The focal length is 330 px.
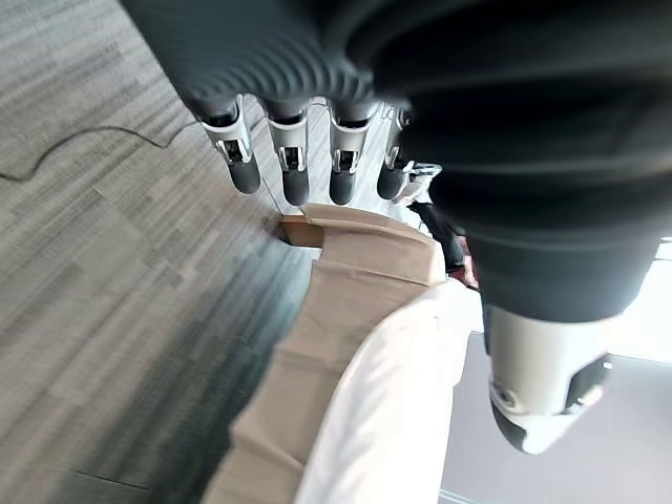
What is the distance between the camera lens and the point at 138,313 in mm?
743

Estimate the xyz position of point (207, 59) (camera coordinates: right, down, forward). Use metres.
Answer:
(-0.030, -0.047, 0.074)

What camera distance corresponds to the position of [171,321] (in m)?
0.817

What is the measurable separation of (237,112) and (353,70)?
65 millimetres

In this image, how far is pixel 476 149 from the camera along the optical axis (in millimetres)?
62

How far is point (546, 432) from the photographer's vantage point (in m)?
0.116

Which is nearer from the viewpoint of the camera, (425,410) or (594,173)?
(594,173)

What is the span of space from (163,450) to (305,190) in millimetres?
909

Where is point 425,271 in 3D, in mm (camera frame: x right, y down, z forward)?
(227, 5, 893)

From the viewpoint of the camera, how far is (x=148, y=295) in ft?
2.499

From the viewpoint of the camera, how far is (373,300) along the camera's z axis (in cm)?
83.7

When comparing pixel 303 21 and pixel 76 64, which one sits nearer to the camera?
pixel 303 21

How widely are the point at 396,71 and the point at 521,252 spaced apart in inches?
1.79

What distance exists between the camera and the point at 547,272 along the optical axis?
0.072 metres

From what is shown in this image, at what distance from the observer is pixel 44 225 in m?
0.582

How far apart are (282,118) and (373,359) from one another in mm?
612

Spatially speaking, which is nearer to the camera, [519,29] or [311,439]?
[519,29]
